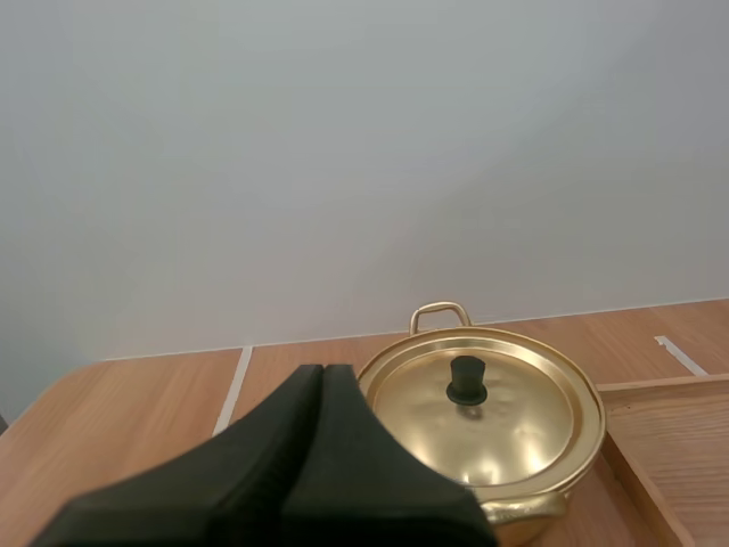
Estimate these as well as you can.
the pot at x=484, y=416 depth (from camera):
285 millimetres
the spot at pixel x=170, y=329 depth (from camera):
511 millimetres
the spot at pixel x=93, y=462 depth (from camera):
380 millimetres
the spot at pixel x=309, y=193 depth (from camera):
447 millimetres
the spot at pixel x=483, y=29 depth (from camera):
389 millimetres
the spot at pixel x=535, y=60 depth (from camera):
402 millimetres
